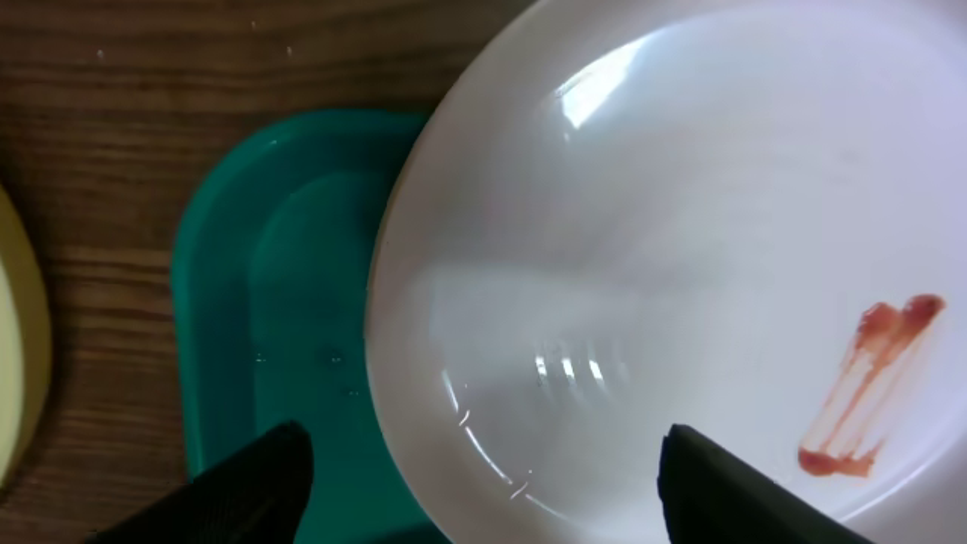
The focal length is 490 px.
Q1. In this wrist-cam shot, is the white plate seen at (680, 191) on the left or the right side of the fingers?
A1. Right.

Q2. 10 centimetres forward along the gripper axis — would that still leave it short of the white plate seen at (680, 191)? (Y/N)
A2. N.

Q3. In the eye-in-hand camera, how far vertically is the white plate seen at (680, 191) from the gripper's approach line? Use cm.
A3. Up 3.5 centimetres.

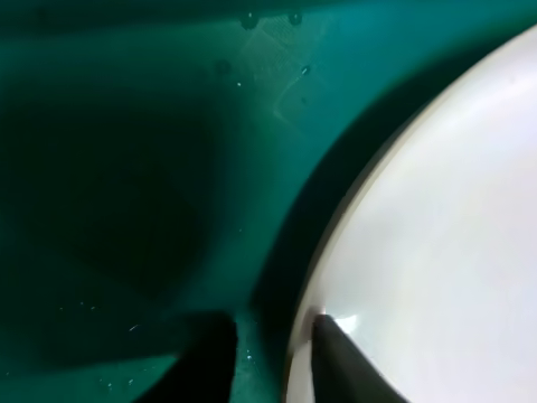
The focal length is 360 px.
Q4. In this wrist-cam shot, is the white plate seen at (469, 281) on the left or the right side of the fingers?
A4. Right.

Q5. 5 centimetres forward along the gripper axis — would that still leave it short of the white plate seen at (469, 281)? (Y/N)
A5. N.

